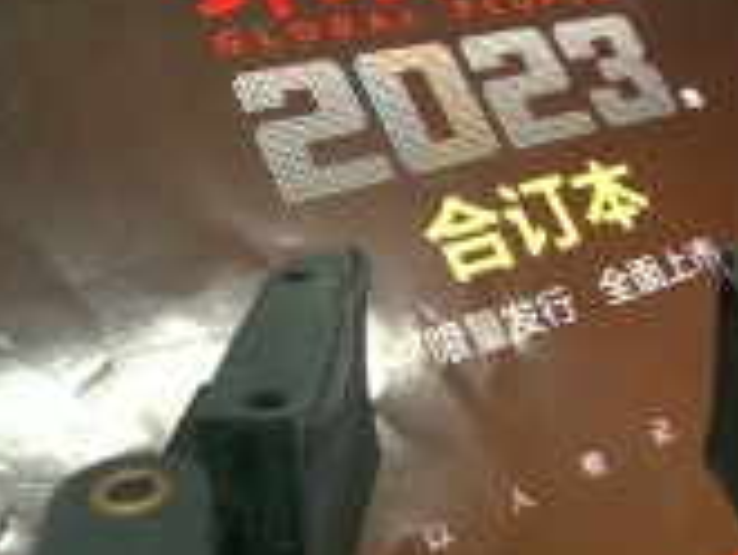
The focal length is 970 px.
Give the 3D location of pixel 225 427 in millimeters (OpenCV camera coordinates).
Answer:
(-10, 11, 73)

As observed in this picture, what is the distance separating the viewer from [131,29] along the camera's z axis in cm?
14.5

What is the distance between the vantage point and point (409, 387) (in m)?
0.133

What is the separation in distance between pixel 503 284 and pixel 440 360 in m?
0.017

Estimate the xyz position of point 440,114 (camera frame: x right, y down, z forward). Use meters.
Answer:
(0.012, -0.026, 0.155)

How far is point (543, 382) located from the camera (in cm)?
13.9

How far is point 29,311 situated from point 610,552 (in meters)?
0.082

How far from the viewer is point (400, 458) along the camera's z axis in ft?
0.420

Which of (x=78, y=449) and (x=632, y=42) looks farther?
(x=632, y=42)

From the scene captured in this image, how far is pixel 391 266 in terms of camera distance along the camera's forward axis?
14.0 centimetres

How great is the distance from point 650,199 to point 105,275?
0.089 m

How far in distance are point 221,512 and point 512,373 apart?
0.073 meters

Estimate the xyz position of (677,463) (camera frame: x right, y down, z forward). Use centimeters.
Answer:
(4.6, 2.7, 14.0)

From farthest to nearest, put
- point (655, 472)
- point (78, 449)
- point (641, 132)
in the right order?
point (641, 132) → point (655, 472) → point (78, 449)

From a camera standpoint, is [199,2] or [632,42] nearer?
[199,2]

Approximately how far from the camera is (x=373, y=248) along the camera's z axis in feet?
0.462

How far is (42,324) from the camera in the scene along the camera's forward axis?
0.401ft

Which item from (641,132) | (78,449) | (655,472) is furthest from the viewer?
(641,132)

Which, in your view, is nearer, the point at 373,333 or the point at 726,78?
the point at 373,333

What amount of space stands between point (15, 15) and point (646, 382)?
105 mm

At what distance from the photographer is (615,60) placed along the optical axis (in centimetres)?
17.3

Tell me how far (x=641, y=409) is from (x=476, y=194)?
0.041 m

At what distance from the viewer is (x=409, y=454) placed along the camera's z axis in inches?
5.06
